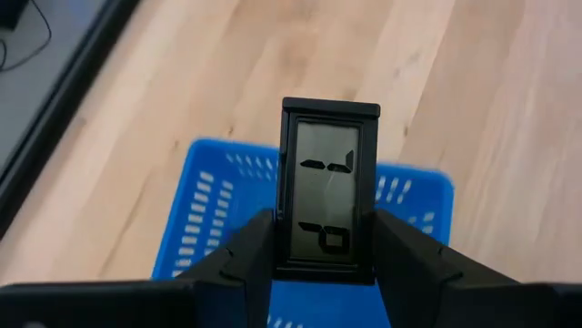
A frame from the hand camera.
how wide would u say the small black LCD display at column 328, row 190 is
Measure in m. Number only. 0.034
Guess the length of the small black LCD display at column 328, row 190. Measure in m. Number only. 0.061
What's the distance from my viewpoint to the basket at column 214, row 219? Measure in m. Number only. 0.212
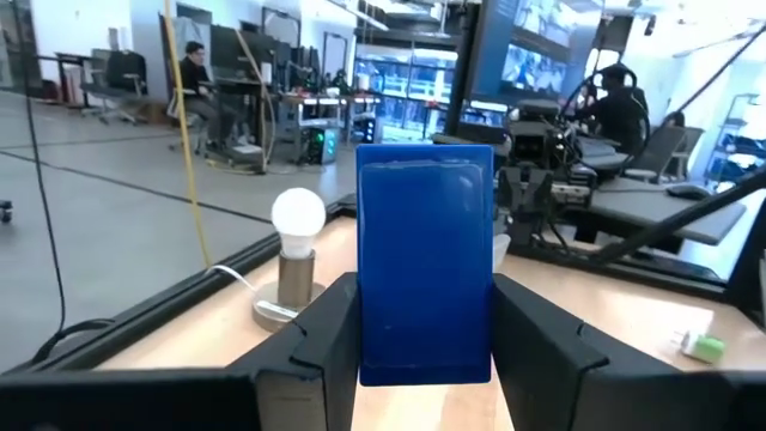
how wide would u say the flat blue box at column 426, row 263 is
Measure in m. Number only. 0.034
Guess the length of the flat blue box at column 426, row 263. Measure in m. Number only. 0.060
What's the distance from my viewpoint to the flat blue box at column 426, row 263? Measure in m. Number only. 0.097
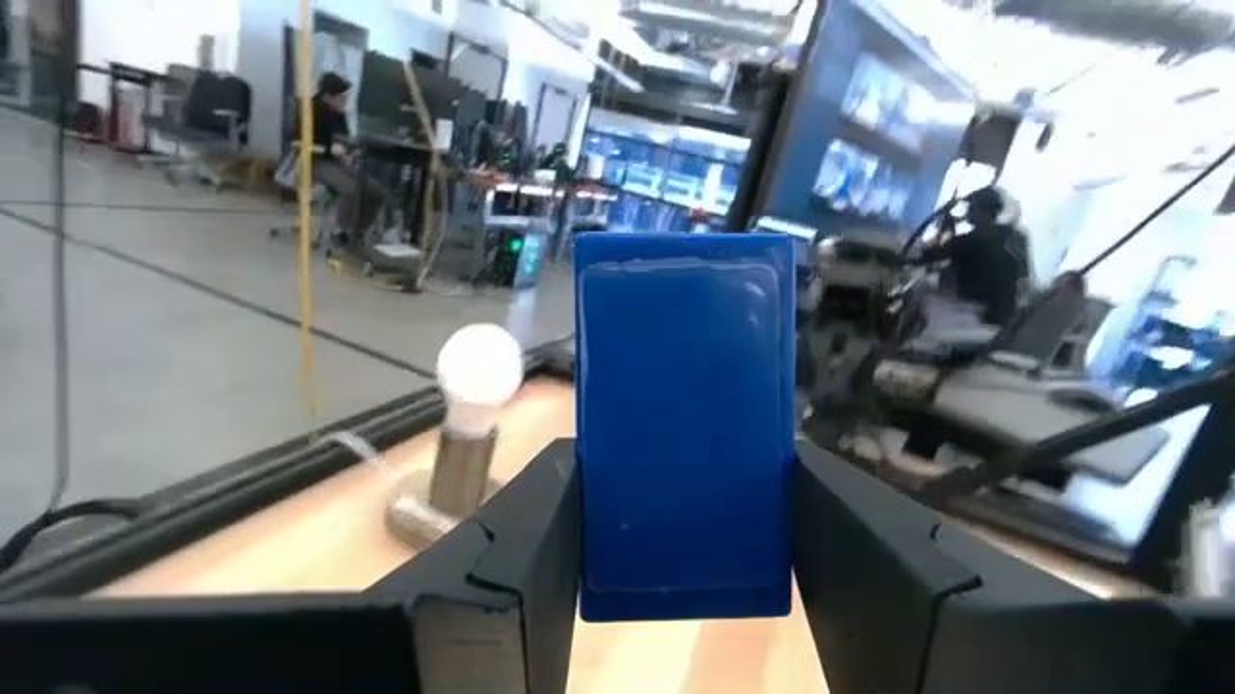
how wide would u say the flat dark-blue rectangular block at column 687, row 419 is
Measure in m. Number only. 0.034
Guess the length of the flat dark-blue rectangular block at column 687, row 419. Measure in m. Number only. 0.060
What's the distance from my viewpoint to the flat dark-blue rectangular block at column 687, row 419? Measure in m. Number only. 0.097
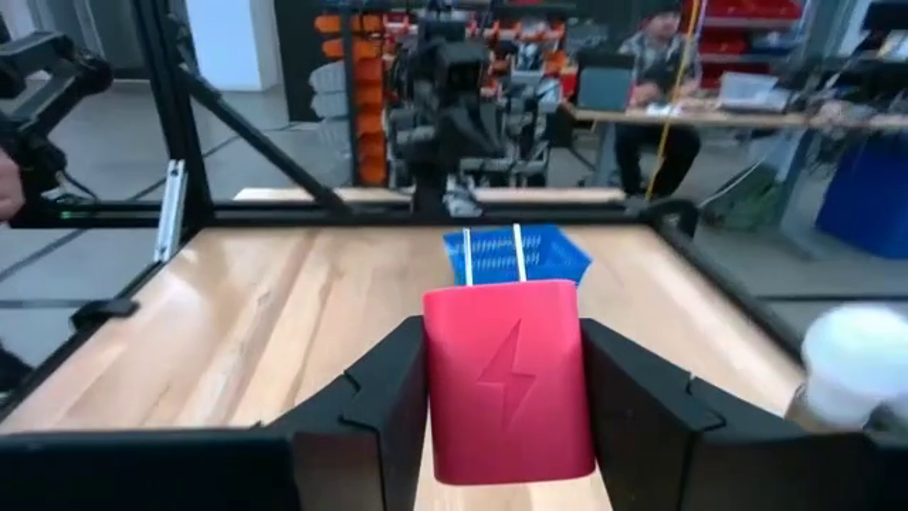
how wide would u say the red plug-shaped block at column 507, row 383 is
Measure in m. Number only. 0.031
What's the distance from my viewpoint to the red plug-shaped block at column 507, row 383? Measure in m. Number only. 0.089
